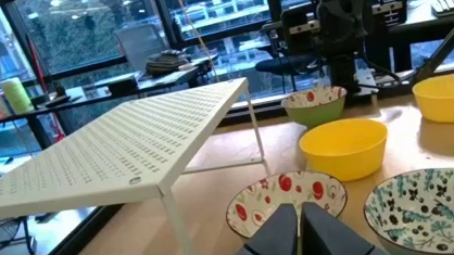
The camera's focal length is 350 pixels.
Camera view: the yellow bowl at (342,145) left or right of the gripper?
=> right
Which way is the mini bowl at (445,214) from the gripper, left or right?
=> right
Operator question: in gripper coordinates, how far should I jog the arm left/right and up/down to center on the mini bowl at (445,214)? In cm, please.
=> right 15.7 centimetres and down 10.6 centimetres
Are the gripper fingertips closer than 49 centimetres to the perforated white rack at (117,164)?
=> yes
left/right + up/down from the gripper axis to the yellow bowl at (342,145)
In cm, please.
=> right 10.3 centimetres and down 10.8 centimetres
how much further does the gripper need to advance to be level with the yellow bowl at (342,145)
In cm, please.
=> around 41.1 centimetres
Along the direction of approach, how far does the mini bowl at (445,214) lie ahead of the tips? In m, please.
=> around 0.194 metres
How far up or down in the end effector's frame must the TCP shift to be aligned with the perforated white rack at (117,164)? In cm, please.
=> down 5.5 centimetres
